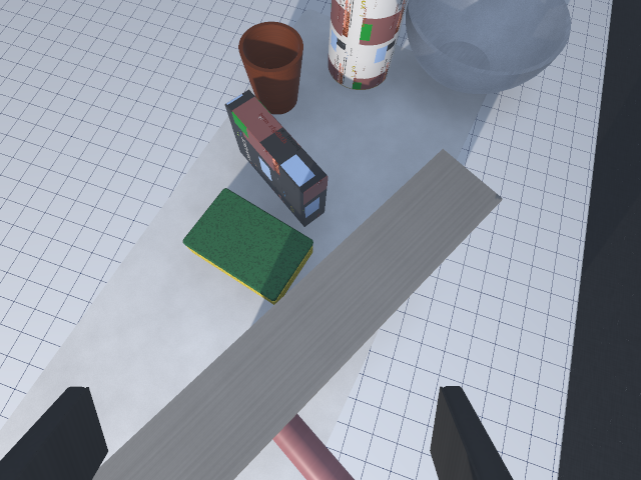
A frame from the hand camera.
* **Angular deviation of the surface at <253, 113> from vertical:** 90 degrees
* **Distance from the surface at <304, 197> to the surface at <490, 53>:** 0.287 m
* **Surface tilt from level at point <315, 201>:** 90 degrees
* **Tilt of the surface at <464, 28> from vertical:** 51 degrees
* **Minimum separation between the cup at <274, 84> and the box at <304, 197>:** 0.024 m
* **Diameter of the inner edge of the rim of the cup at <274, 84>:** 0.049 m
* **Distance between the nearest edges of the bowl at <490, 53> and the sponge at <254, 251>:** 0.193 m
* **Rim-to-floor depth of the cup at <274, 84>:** 0.059 m
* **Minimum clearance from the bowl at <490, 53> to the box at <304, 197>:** 0.151 m
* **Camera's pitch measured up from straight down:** 19 degrees
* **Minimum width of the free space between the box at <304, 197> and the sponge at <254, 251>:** 0.014 m
